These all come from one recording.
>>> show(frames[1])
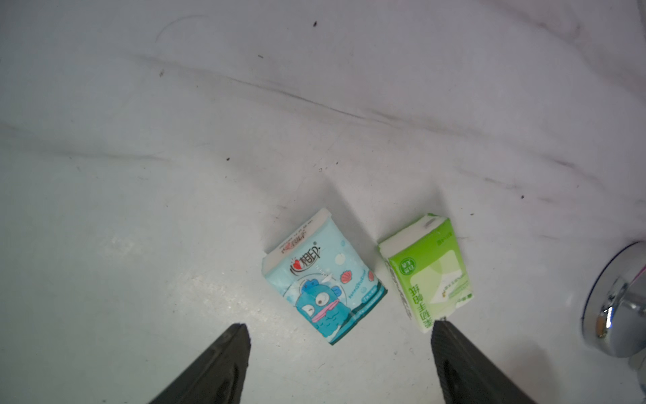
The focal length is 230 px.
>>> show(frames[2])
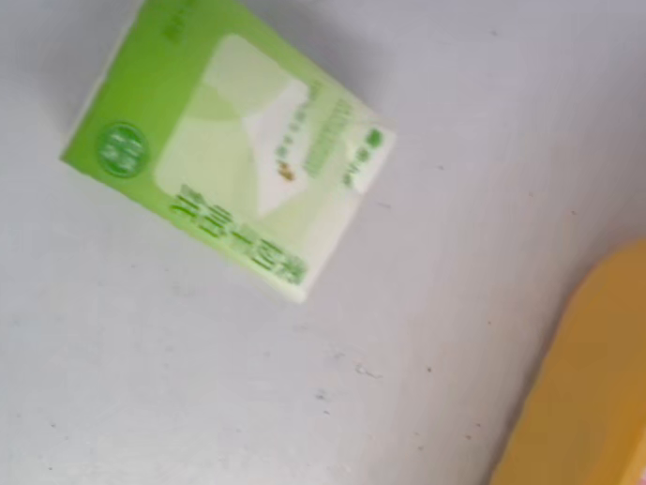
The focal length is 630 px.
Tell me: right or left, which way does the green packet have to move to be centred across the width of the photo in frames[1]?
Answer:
left
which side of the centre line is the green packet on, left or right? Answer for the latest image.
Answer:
left
